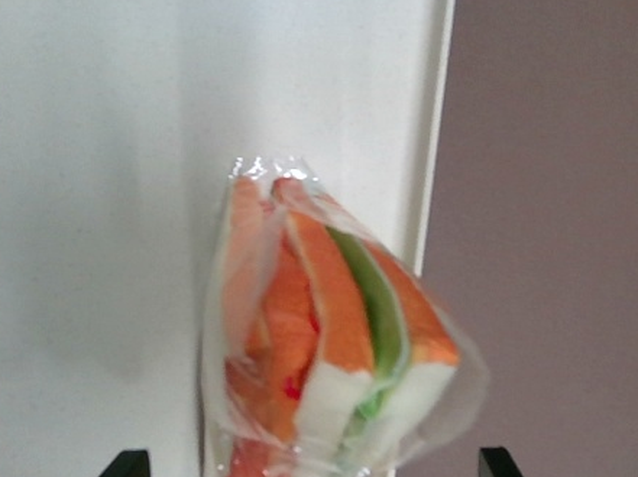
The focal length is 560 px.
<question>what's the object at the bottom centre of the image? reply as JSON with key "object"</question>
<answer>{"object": "wrapped sandwich"}</answer>
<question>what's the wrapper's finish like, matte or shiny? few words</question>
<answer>shiny, clear and crinkled</answer>
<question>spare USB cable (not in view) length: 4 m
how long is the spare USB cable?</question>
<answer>The spare USB cable is 4 m long.</answer>
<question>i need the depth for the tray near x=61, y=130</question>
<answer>About 206 mm.</answer>
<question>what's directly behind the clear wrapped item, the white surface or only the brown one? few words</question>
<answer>mostly the white surface</answer>
